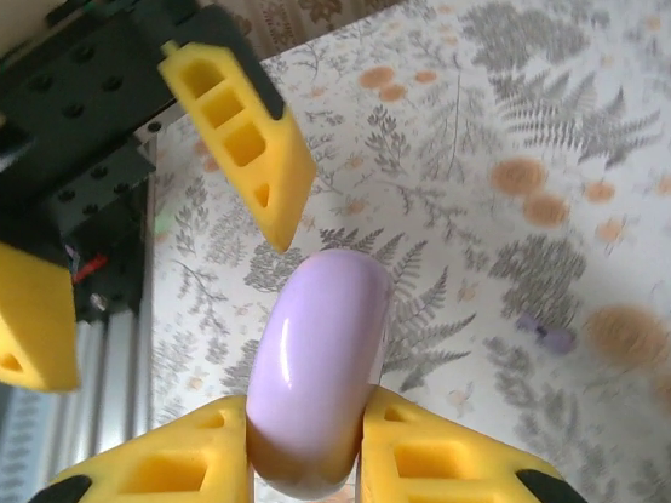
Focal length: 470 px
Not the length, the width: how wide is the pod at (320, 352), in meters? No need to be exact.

0.02 meters or so.

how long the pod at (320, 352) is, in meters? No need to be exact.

0.04 meters end to end.

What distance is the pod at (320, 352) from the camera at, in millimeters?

Close to 76 millimeters.

